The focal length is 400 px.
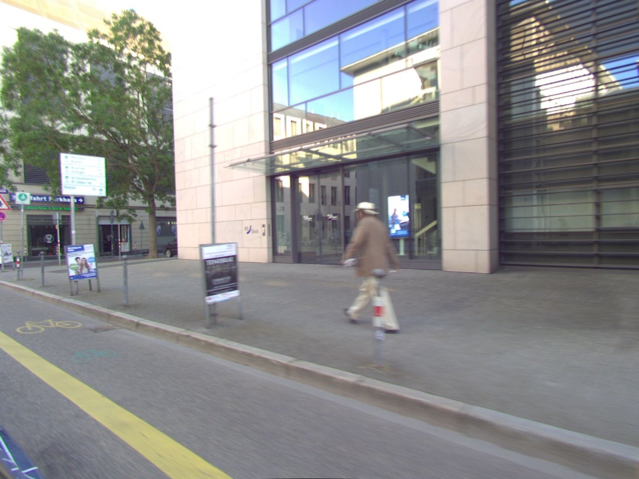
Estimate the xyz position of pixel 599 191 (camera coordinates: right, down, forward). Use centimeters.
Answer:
(650, -109, 938)

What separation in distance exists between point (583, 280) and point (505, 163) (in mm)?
3489

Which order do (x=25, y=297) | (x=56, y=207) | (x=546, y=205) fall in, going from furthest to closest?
(x=56, y=207)
(x=25, y=297)
(x=546, y=205)

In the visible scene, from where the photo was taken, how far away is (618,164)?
9126mm

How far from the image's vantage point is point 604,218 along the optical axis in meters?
9.37

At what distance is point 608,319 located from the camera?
551cm

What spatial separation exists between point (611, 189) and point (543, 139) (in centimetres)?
191

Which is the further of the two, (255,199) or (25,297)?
(255,199)

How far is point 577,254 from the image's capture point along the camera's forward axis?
9596mm

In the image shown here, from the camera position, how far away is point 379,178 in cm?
3324

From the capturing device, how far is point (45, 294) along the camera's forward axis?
35.9 feet

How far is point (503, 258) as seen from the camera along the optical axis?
10.8m

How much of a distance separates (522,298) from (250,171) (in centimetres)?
1147

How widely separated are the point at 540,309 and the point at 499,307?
0.58m

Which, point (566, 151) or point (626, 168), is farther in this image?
point (566, 151)

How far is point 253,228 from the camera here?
52.5ft

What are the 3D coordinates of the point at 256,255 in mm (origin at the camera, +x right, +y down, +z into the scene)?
(-2549, 623, 15940)

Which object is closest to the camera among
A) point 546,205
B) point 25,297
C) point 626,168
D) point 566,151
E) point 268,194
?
point 626,168

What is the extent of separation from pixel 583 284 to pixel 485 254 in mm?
2262

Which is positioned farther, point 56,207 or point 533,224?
point 56,207

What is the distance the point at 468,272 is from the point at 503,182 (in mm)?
2571

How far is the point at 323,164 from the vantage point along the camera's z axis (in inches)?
544

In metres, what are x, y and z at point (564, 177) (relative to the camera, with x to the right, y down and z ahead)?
(6.00, -1.48, 9.89)
